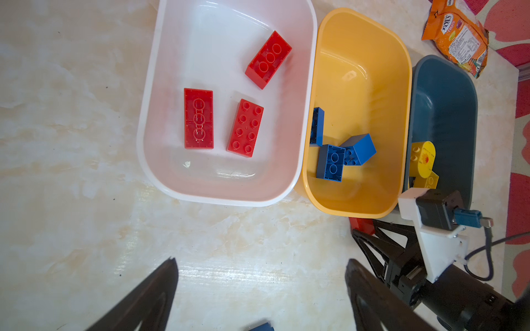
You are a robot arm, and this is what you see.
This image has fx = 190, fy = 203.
Query: Seen from the camera, to align the gripper with the blue brick near x=330, y=166, should I move the blue brick near x=330, y=166 right or left?
Result: left
Query: To move the yellow tub near x=363, y=68 toward the middle of the image, do I slide it left or right?
Result: left
Query: Which side of the image is free of the yellow tub near x=363, y=68, right or left?
Result: left
